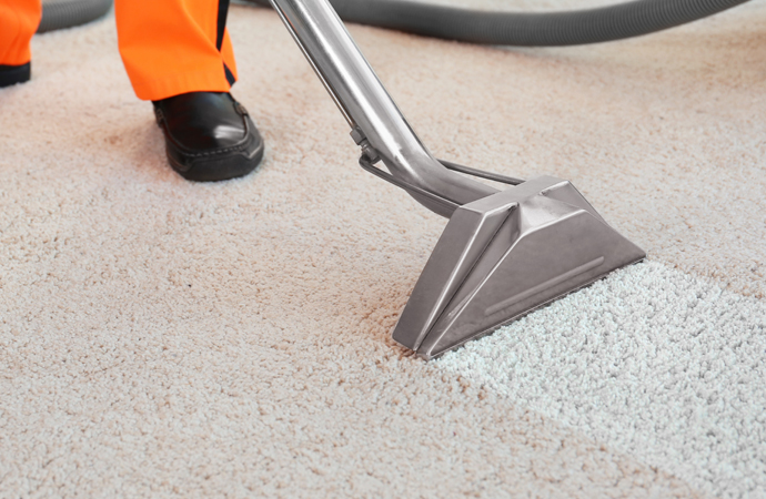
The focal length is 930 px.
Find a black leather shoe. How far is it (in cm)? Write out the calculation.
Pixel: (209, 135)
Edges: (152, 102), (258, 164)
Span in pixels = √((258 − 152)² + (164 − 102)²) = 123 px
Real span ≈ 15.5 cm
Distance from the camera = focal length × real span ÷ span in pixels = 930 × 15.5 ÷ 123 = 117.2 cm
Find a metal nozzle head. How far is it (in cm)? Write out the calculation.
Pixel: (509, 263)
Edges: (393, 332), (597, 214)
Span in pixels = √((597 − 393)² + (332 − 214)²) = 236 px
Real span ≈ 21.7 cm
Distance from the camera = focal length × real span ÷ span in pixels = 930 × 21.7 ÷ 236 = 85.5 cm
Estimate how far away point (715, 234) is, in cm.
101.7
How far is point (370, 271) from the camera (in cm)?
98.5
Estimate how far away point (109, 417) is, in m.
0.81
